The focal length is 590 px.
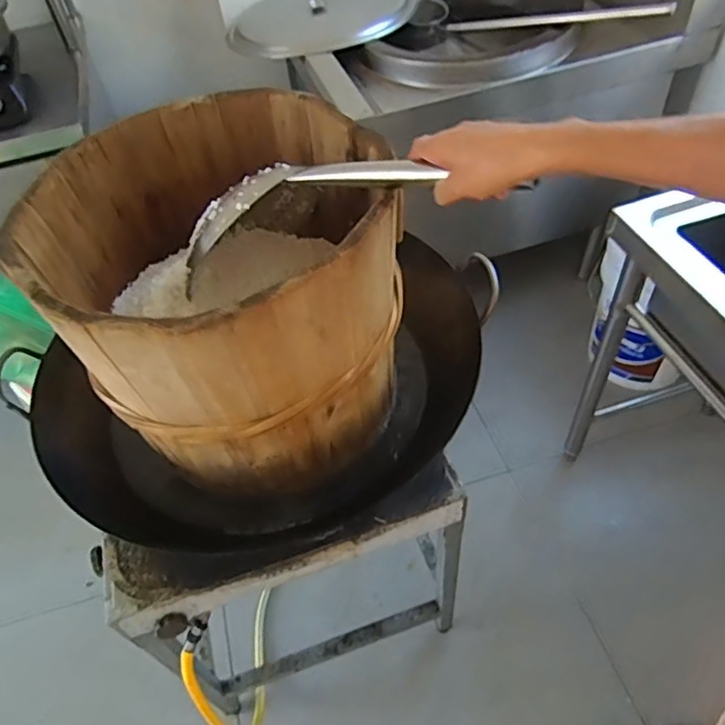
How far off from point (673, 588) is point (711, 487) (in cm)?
24.2

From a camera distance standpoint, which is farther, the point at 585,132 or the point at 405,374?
the point at 405,374

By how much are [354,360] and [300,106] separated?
0.33 m

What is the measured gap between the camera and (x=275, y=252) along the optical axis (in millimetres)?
724

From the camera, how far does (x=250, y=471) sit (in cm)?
67.6

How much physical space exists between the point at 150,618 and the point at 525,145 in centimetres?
71.5

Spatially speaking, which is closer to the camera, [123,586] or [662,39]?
[123,586]

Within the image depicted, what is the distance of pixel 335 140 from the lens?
67.2 cm

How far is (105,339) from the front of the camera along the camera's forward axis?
482 mm

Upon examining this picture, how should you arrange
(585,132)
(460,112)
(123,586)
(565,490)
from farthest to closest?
(565,490)
(460,112)
(123,586)
(585,132)

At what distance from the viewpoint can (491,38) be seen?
5.096 ft

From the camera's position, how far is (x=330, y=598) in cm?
131.2

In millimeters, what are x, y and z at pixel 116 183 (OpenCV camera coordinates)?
(-297, -216, 709)

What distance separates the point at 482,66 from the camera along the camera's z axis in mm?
1412

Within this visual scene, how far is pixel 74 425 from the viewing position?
29.18 inches

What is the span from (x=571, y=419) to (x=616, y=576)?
0.39m

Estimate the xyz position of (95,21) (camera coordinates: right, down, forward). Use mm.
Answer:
(-808, -1030, 1783)

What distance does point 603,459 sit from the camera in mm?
1464

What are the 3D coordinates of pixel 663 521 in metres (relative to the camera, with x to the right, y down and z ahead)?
(0.698, 0.369, 1.381)

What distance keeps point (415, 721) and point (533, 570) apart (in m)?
0.43

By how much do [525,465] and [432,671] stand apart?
1.799 feet

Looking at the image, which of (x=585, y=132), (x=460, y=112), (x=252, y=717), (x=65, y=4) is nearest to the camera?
(x=585, y=132)
